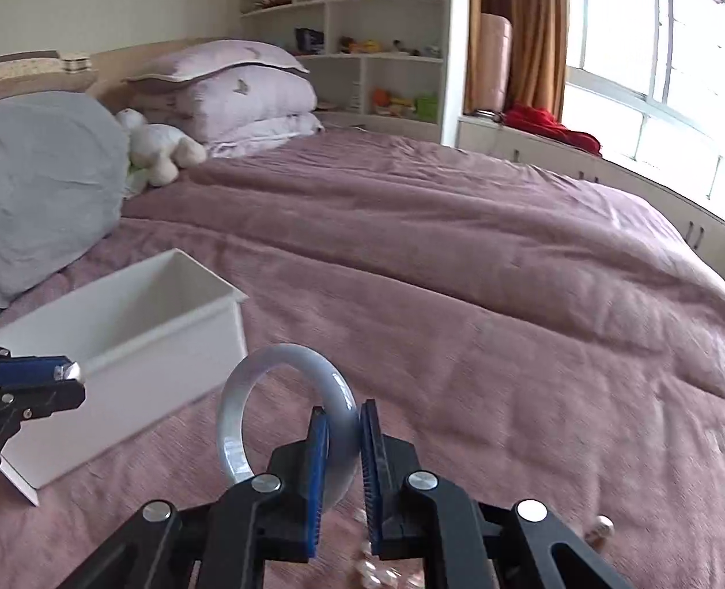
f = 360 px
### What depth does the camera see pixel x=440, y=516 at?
It's about 6.4 cm away.

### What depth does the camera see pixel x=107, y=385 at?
It's about 23.1 cm away.

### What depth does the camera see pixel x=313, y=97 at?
It's about 126.3 cm away.

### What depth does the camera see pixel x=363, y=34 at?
It's about 134.4 cm away.

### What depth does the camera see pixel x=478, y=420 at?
It's about 30.6 cm away.

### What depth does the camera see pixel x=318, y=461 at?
It's about 8.7 cm away.

